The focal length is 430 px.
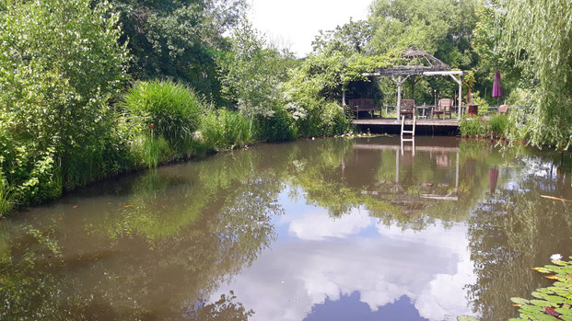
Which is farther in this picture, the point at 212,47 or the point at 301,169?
the point at 212,47

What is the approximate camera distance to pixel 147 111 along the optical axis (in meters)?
10.1

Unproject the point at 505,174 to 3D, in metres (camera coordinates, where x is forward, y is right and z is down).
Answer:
(8.98, 4.63, 0.29)

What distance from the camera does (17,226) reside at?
5517 mm

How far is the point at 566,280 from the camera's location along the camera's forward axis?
353cm

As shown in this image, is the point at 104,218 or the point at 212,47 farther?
the point at 212,47

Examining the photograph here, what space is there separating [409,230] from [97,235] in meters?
3.86

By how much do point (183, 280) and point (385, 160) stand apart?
8481mm

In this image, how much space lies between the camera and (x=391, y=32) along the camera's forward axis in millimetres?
29163

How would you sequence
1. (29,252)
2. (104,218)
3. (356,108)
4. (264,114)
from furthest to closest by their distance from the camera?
(356,108) → (264,114) → (104,218) → (29,252)

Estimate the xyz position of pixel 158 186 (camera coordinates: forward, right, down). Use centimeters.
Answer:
(815, -241, 49)

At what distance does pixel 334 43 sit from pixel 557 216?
639 inches

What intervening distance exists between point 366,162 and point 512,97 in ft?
48.3

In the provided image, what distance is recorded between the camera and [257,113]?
15.0m

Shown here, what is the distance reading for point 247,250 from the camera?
4.77m

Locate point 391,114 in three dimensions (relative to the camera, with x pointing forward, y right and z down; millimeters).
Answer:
(25639, 6308, -2761)

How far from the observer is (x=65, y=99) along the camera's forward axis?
662cm

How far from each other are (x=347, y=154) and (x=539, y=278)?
9.42 m

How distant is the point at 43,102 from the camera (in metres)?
6.49

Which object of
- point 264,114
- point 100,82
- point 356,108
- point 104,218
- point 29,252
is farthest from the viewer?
point 356,108

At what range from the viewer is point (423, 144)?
1524cm

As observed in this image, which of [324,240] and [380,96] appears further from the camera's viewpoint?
[380,96]

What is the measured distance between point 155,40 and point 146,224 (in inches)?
435
